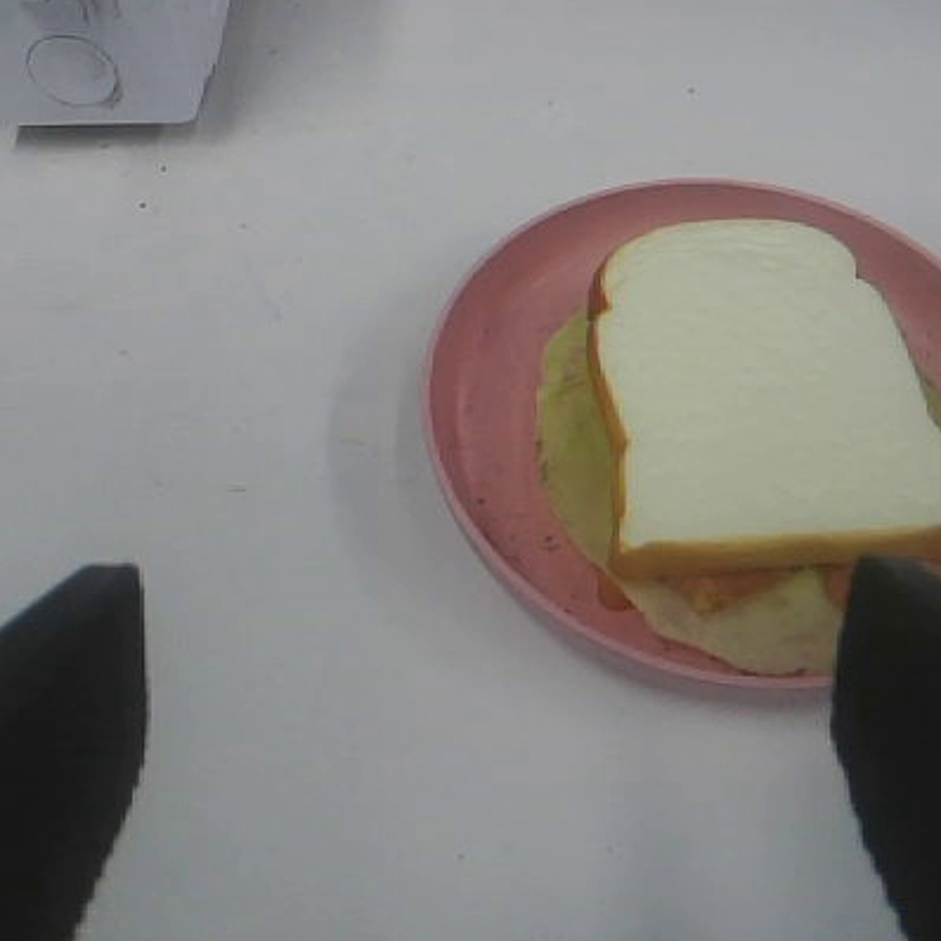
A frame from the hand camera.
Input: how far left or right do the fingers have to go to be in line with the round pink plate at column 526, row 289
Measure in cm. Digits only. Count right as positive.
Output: 2.0
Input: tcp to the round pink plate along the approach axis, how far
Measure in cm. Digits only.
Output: 33.2
